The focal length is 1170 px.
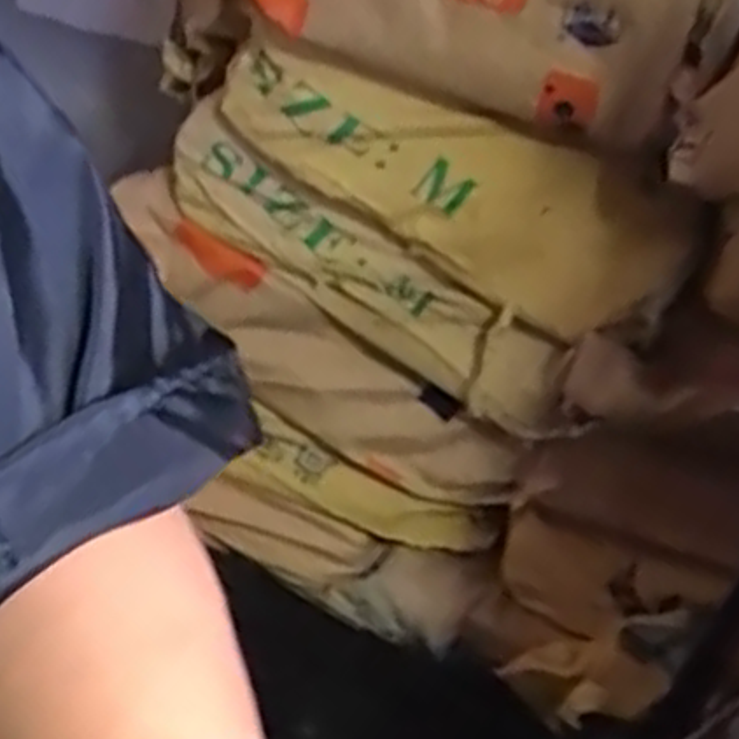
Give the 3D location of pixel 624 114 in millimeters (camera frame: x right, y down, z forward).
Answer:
(203, -204, 950)

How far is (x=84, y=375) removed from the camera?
0.942 ft

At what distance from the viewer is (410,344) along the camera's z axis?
3.857 ft

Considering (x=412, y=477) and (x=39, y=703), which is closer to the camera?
(x=39, y=703)

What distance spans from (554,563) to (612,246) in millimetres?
396

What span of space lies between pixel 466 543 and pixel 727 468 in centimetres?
30.1

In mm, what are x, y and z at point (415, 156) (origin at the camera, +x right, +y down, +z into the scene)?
(41, -191, 1048)

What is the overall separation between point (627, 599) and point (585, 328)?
0.36m

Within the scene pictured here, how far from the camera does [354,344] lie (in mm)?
1233

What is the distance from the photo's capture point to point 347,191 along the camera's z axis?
1.09 meters

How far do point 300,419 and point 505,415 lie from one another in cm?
25.9

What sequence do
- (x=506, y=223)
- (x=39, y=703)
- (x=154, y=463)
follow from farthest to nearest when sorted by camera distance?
(x=506, y=223), (x=154, y=463), (x=39, y=703)

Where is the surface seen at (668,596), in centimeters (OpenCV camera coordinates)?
(30.1, 22.9, 123.4)

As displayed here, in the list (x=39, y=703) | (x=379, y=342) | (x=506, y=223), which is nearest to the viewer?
(x=39, y=703)

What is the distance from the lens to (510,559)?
129.2cm

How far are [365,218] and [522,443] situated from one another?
0.29 m

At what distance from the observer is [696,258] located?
41.32 inches

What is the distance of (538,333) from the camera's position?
1.07 m

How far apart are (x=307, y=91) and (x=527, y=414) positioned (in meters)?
0.37

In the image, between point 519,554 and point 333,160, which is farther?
point 519,554

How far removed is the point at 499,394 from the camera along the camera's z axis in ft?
3.79

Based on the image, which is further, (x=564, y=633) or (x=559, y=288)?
(x=564, y=633)

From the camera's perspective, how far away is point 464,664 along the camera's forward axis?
132.9cm
